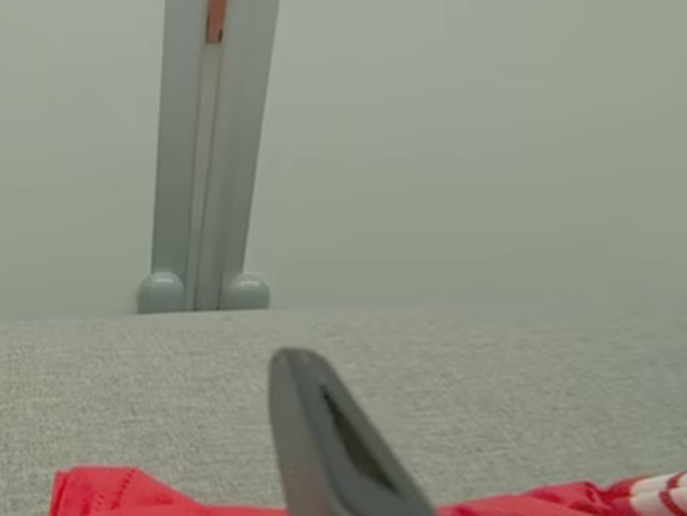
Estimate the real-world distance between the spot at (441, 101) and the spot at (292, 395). 0.655 m.
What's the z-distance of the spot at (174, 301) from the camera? 0.727 m.
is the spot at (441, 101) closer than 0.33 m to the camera No.
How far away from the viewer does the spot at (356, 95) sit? 0.709 m.
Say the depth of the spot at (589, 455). 0.342 m.
